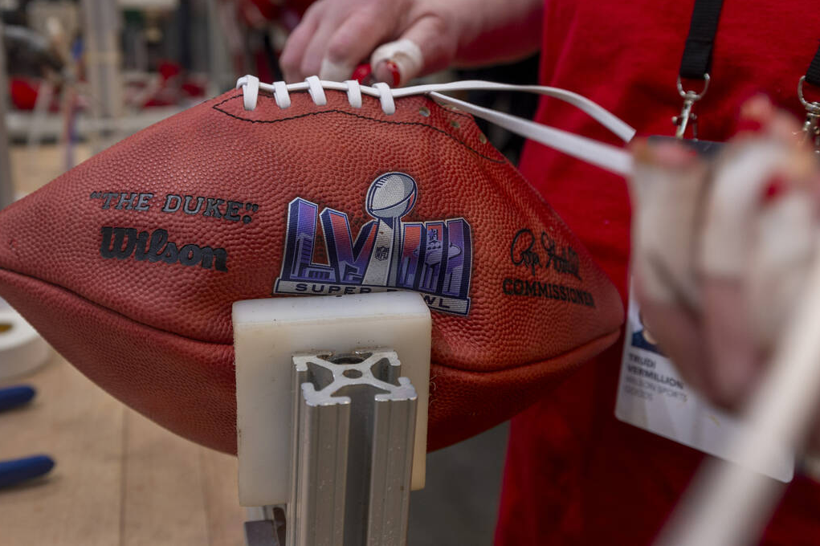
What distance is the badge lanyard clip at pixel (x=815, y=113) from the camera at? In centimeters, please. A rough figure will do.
47 cm.
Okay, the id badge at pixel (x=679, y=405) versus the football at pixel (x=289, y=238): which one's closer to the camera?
The football.
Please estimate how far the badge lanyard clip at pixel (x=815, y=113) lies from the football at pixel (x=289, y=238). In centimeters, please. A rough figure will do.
25 cm.
